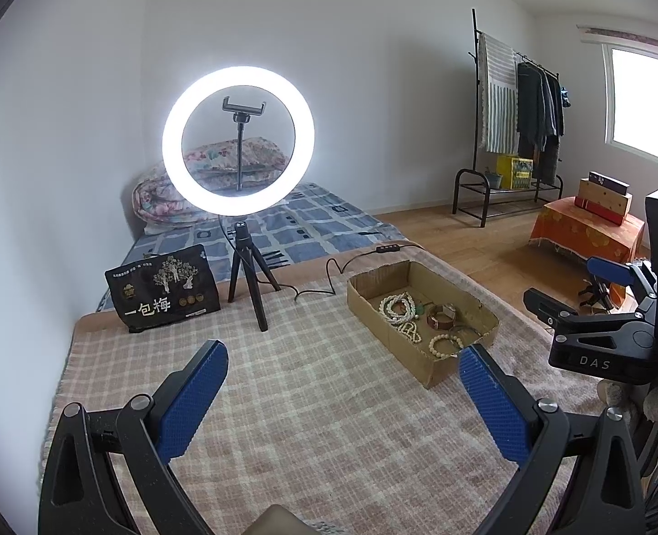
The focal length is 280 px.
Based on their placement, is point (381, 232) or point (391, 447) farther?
point (381, 232)

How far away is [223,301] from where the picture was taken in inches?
23.70

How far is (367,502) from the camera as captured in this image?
232mm

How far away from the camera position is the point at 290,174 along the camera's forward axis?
0.465m

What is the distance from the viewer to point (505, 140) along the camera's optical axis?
67.47 inches

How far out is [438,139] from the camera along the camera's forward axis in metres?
1.957

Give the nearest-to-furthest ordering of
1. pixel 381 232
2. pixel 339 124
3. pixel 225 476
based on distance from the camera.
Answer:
pixel 225 476, pixel 381 232, pixel 339 124

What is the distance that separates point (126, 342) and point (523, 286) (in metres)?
1.525

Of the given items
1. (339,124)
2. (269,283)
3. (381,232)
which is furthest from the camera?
(339,124)

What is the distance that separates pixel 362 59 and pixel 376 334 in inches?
71.03

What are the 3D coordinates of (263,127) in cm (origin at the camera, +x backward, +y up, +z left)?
(-150.1, 83.5, 39.8)

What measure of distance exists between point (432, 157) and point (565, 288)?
1428 millimetres

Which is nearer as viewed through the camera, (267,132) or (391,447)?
(391,447)

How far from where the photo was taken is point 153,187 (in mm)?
970

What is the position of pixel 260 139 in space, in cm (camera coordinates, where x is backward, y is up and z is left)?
(-114.2, 57.3, 31.0)

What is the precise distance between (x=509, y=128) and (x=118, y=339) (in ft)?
8.391

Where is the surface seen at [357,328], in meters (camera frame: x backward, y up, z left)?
(-0.510, -0.112, -0.052)

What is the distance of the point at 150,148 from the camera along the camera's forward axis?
1.286m

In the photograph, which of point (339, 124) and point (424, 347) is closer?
point (424, 347)

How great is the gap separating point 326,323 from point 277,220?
0.675m

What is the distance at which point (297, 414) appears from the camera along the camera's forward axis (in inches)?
13.75

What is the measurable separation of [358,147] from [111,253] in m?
1.587

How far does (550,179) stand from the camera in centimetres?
186.0
